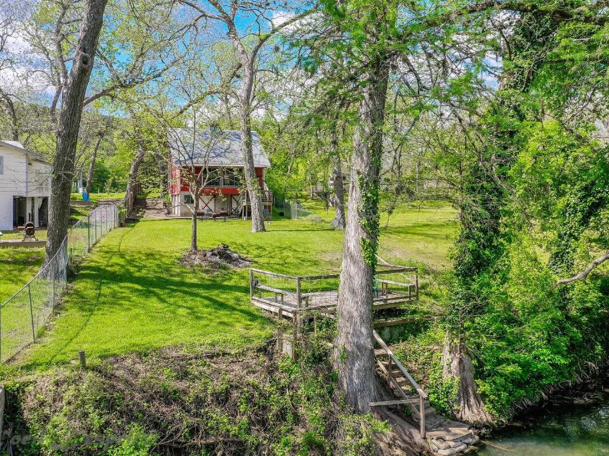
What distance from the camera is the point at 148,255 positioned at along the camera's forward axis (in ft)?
69.1

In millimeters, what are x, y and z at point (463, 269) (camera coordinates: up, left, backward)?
(-1159, -4453, -13270)

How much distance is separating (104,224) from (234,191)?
1346 centimetres

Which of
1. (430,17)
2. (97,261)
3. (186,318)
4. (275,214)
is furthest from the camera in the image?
(275,214)

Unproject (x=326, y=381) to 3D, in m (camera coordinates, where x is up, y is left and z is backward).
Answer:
(-3.90, -0.56, -12.14)

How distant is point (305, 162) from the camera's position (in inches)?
495

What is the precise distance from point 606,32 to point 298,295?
10.3 m

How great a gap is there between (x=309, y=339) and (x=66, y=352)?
19.4 feet

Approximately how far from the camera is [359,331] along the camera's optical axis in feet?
38.8

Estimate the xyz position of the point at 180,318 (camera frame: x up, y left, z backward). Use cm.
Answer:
(-269, 365, -1427)

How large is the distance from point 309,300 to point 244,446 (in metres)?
4.83

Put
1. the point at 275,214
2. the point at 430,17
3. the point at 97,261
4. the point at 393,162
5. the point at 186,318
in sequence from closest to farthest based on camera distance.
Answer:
the point at 430,17 → the point at 393,162 → the point at 186,318 → the point at 97,261 → the point at 275,214

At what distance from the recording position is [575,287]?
15526mm

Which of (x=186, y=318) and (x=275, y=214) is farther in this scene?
(x=275, y=214)

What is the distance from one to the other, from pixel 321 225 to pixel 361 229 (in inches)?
775

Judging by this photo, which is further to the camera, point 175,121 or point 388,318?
point 175,121

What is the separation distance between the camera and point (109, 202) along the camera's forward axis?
4741 centimetres

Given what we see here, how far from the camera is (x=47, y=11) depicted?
22066 mm

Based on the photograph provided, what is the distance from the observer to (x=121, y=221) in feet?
98.4

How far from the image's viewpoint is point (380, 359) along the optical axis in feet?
43.8

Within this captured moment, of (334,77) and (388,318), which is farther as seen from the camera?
(388,318)

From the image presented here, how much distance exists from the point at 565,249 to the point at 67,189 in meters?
17.0

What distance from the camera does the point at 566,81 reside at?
1377 cm
